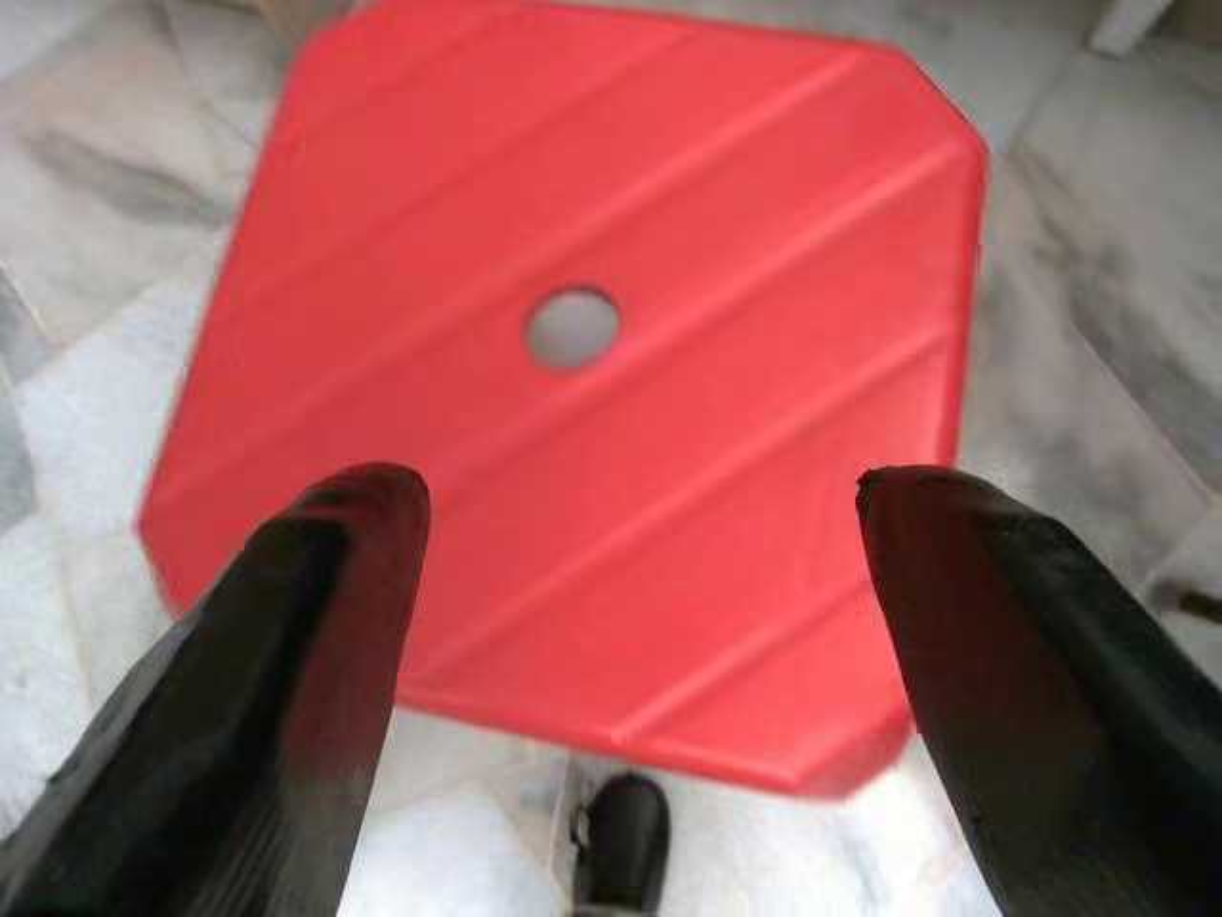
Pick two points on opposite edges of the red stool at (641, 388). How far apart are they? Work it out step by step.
Actual size ≈ 26.0 cm
Edges: (205, 316), (956, 440)
Apparent size = √((956 - 205)² + (440 - 316)²) = 761 px
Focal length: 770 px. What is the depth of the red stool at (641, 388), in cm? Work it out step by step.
Distance = focal length · actual size / apparent size = 770 · 26.0 / 761 = 26.3 cm
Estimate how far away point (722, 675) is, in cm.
22.7
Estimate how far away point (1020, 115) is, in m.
0.758
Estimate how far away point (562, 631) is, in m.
0.233
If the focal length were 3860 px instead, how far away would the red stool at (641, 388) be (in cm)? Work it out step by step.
Distance = focal length · actual size / apparent size = 3860 · 26.0 / 761 = 131.9 cm
